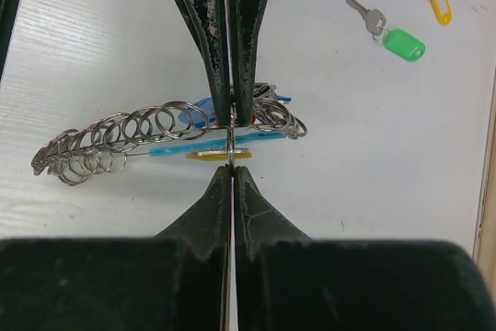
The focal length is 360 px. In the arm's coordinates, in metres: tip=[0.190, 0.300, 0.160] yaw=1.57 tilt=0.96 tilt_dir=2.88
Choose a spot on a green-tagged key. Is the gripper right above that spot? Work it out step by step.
Green-tagged key: pixel (405, 45)
Where the gripper would land: (168, 157)
Offset right in the picture: about 0.235 m
Offset up in the picture: about 0.109 m
Picture right, in the arm's axes = (cos(yaw), sin(yaw)) = (cos(1.57), sin(1.57)) = (0.001, 1.000)
Picture up, in the arm's axes = (-sin(yaw), cos(yaw)) = (-1.000, 0.001)
Move = offset right * picture right + offset up * picture up = 0.235 * (0.001, 1.000) + 0.109 * (-1.000, 0.001) = (-0.109, 0.235) m
Target = tip + move = (0.190, 0.300) + (-0.109, 0.235) = (0.081, 0.535) m
Length of the move = sqrt((-0.109)^2 + 0.235^2) = 0.259 m
Lined up (within 0.02 m)? 0.259 >= 0.02, so no
